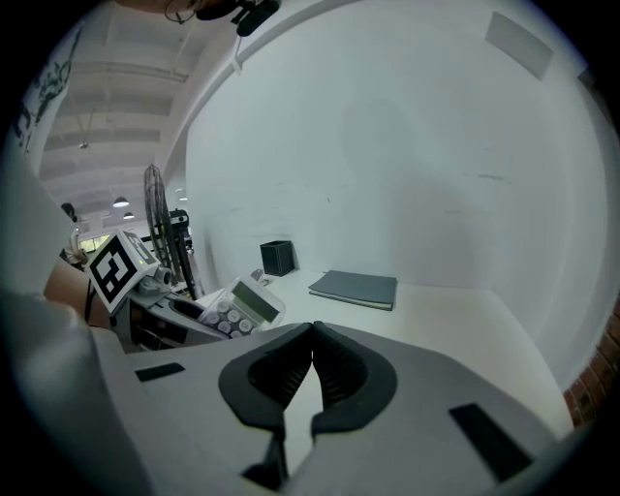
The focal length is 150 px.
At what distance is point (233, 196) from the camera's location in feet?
2.49

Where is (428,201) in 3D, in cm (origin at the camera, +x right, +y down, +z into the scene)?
(31.8, -12.5, 32.7)

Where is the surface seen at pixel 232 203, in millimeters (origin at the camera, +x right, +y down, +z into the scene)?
(-468, -252, 780)

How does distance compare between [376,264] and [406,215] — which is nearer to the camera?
[406,215]

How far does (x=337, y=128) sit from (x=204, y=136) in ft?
3.96

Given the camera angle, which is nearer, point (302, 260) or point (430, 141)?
point (430, 141)

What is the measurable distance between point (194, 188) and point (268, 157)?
106.7cm

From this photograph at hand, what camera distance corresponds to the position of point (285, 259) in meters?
0.56

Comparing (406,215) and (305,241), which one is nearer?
(406,215)

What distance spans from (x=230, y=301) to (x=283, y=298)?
0.24 meters

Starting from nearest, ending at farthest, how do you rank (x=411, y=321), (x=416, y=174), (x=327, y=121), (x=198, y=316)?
(x=198, y=316), (x=411, y=321), (x=416, y=174), (x=327, y=121)

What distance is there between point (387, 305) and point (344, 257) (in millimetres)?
222

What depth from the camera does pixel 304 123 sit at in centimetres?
46.0

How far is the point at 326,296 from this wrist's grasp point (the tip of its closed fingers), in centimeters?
29.7

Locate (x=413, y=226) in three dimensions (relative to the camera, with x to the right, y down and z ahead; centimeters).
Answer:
(28.5, -5.8, 36.2)

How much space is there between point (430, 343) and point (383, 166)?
1.468 feet

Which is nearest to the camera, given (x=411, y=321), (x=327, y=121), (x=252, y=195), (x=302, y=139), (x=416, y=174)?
(x=411, y=321)

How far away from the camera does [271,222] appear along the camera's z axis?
0.64 m

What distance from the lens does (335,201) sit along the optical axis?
1.536ft

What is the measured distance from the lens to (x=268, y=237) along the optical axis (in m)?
0.67

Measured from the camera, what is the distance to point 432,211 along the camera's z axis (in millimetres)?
326

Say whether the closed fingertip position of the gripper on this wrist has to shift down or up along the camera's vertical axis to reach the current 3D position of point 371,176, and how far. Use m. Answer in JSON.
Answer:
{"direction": "up", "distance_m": 0.262}

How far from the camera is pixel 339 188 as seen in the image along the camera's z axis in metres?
0.45

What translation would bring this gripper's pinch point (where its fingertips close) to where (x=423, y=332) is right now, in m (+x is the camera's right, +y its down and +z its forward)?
(0.226, 0.115, 0.114)

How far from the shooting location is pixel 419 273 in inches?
14.66

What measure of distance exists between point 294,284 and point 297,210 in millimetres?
275

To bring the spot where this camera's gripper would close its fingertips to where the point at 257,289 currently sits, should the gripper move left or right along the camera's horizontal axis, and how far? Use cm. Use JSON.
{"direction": "left", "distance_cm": 6.7}
